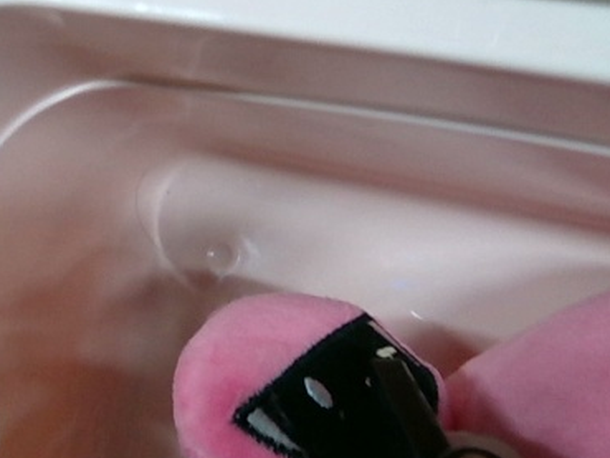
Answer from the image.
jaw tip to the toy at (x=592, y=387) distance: 9.8 cm
